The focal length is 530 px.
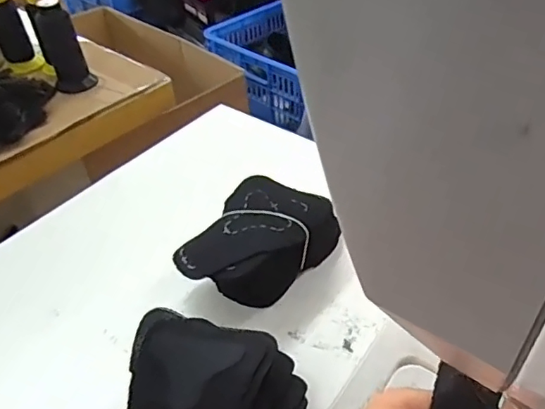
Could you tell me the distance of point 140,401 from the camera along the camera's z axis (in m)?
0.391

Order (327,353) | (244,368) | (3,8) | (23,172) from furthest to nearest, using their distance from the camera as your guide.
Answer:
(3,8) → (23,172) → (327,353) → (244,368)

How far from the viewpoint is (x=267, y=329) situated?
0.492 metres

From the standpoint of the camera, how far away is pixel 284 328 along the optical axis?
0.496 m

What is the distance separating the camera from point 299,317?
508 millimetres

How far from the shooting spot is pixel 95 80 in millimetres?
820

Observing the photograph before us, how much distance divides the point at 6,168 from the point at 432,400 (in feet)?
2.084

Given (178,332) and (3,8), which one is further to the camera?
(3,8)

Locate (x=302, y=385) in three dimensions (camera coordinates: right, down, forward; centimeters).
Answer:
(2.5, 14.6, 42.1)

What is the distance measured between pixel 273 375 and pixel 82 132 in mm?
496

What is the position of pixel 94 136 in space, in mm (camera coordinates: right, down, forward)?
(-252, -96, 787)

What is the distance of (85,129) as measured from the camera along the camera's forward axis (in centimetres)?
76.3

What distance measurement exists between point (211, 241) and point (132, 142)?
0.437m

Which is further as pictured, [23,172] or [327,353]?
[23,172]

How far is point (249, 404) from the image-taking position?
1.244ft

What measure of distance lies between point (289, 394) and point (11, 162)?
1.639 ft

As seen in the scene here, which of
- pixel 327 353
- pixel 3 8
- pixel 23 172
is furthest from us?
pixel 3 8

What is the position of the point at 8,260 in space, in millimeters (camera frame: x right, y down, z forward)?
(-266, 57, 563)

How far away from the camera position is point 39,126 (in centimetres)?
73.5

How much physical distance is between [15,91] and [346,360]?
0.537m

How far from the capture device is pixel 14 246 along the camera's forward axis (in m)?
0.579
